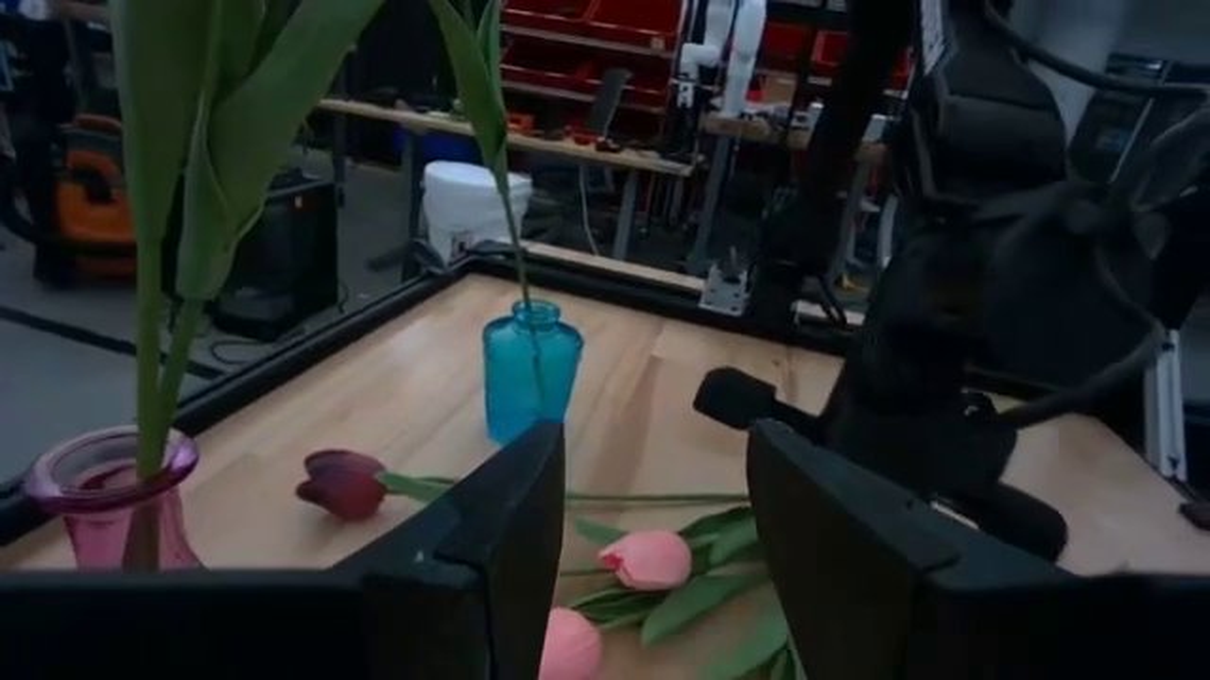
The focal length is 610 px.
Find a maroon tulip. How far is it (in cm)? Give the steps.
Pixel: (345, 484)
Edges: (307, 473), (385, 496)
Size in the image = sqrt((385 - 307)^2 + (496 - 473)^2) = 81 px
Real size: about 4.4 cm
Distance = focal length * real size / size in the image = 610 * 4.4 / 81 = 33.1 cm
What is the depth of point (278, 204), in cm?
217.0
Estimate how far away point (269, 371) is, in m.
0.457
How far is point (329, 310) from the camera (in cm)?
260.7
